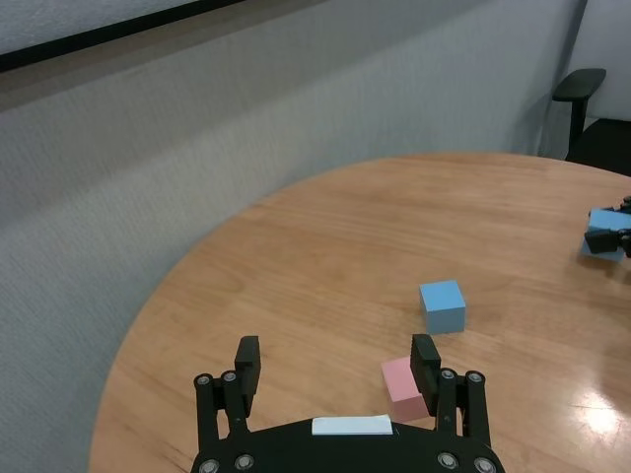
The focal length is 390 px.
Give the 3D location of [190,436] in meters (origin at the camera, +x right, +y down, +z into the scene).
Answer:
(-0.089, 0.145, 0.286)

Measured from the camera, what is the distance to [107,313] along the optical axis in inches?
17.41

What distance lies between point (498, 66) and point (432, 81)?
0.925 ft

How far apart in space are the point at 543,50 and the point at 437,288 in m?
1.061

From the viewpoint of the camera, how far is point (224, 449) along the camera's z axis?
4.00 inches

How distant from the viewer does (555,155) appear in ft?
4.248

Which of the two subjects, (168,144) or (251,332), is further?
(168,144)

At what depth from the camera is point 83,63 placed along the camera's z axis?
0.346 m

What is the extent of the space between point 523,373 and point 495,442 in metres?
0.058

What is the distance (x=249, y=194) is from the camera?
0.528 m

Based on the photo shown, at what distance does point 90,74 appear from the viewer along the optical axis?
353 millimetres

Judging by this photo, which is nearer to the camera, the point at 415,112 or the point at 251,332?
the point at 251,332

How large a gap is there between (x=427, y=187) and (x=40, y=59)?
40.9 centimetres

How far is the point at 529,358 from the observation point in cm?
28.3

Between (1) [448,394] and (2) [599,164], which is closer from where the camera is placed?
(1) [448,394]

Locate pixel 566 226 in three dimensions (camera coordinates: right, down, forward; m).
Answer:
(0.254, -0.014, 0.382)

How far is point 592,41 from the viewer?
1.050m

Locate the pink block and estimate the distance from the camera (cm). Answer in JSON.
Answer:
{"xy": [402, 388], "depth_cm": 25.2}

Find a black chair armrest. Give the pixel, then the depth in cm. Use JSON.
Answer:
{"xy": [579, 84], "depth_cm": 100.8}
